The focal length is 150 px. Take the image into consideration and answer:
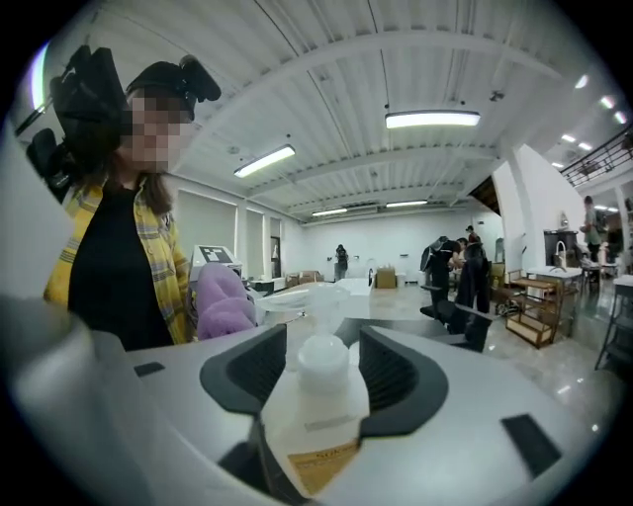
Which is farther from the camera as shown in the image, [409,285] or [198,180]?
[409,285]

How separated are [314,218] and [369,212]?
6.583 ft

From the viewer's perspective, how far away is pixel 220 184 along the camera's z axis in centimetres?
283.2

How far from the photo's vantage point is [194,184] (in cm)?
253.7

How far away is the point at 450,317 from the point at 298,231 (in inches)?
210.54

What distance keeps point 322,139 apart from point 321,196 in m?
2.29

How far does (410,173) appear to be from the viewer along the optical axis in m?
2.91

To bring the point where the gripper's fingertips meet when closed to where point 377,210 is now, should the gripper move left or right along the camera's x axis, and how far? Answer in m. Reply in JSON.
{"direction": "right", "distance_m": 1.885}

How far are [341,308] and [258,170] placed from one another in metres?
3.07

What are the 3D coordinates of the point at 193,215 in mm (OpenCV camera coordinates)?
(-2833, -856, 2683)

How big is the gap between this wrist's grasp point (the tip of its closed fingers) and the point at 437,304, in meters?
1.75

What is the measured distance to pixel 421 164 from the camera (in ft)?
8.20

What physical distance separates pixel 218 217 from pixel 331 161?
297.6 cm

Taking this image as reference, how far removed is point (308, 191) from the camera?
3934mm

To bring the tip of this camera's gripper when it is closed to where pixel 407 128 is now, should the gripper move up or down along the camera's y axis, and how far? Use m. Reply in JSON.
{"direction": "up", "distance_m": 1.936}

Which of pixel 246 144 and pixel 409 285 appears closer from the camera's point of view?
pixel 246 144

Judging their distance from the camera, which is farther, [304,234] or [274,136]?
[304,234]

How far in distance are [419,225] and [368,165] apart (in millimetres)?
3064

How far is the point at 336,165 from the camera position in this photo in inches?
104.82

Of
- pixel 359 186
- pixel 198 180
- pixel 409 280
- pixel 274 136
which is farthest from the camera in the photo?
pixel 409 280

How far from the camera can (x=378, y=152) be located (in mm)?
2317

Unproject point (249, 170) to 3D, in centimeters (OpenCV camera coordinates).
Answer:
(-117.0, -138.9, 214.6)

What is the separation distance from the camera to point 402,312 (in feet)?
8.45

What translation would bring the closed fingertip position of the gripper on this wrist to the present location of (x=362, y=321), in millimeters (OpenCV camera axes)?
(221, 292, 603)

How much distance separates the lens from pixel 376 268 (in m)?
4.98

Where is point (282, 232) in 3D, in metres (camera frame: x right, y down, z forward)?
(-1.341, -0.758, 5.134)

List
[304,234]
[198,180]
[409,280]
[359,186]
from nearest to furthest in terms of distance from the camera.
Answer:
1. [198,180]
2. [359,186]
3. [409,280]
4. [304,234]
